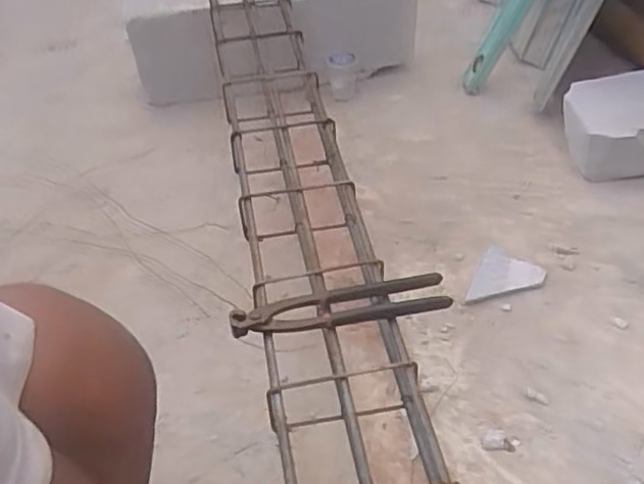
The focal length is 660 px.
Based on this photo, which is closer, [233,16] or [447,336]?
[447,336]

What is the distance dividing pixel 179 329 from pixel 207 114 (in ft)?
2.60

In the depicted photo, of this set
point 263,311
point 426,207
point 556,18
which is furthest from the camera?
point 556,18

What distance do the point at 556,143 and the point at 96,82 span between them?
1.27 metres

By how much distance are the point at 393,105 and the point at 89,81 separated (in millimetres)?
878

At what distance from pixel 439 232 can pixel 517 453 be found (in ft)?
1.62

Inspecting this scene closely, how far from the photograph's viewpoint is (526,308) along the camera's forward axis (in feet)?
3.50

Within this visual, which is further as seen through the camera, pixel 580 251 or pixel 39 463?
pixel 580 251

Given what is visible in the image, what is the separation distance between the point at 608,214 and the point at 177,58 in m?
1.01

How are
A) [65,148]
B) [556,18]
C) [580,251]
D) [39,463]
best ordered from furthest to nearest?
[556,18]
[65,148]
[580,251]
[39,463]

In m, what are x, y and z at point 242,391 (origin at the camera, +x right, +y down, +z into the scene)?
(-0.118, 0.223, 0.968)

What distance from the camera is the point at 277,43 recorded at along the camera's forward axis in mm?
1345

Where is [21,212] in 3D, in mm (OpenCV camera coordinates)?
(-590, -54, 1339)

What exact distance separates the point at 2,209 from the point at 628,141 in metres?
1.22

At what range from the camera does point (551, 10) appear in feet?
5.41

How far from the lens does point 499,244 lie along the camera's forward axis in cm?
118.9

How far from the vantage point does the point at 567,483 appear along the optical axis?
0.83 metres

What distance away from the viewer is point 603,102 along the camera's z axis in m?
1.37

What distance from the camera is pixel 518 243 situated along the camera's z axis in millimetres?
1188

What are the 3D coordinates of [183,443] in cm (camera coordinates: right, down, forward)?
(-19.3, 28.1, 90.4)

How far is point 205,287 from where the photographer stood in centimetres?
115.7

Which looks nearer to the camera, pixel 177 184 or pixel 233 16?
pixel 177 184

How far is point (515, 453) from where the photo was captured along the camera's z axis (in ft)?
2.81
